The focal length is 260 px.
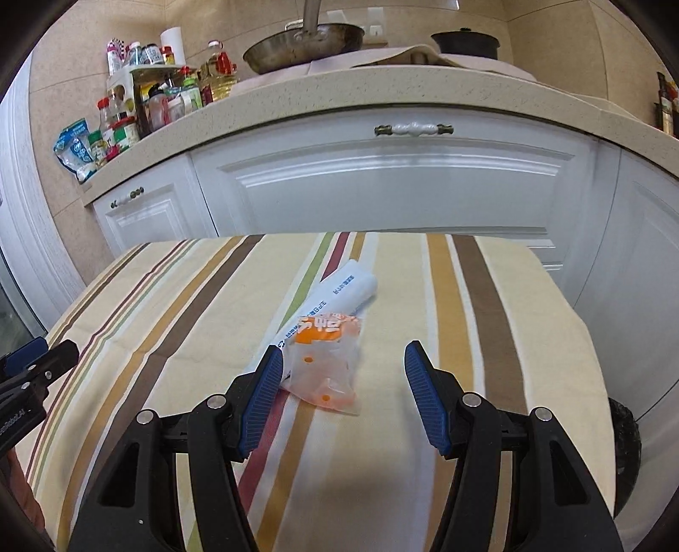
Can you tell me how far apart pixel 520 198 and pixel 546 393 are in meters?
0.397

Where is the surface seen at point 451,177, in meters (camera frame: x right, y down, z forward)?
(0.179, -0.178, 0.379)

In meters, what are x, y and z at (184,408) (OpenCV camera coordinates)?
(-0.121, 0.094, 0.156)

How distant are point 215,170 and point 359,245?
0.312 metres

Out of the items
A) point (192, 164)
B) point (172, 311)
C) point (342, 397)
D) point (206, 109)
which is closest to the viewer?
point (342, 397)

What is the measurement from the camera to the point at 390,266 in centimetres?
26.1

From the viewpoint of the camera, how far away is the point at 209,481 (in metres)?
0.043

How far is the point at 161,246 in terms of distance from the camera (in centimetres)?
41.7

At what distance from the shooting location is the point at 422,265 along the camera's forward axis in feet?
0.840

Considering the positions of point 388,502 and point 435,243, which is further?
point 435,243

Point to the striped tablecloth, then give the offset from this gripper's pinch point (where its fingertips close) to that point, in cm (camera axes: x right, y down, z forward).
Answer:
[466,339], offset (9.1, 0.4, 4.7)

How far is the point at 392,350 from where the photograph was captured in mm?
181

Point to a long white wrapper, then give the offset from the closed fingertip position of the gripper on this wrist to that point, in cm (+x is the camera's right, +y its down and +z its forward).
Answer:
[340, 293], offset (-0.3, -3.0, 5.8)

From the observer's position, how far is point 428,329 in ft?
0.622

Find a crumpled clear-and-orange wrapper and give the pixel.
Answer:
(328,361)

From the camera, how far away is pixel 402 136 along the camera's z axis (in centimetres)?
34.4

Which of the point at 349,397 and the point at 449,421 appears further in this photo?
the point at 349,397

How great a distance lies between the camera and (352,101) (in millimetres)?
303

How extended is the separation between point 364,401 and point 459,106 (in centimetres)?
40.6

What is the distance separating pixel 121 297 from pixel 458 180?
578mm
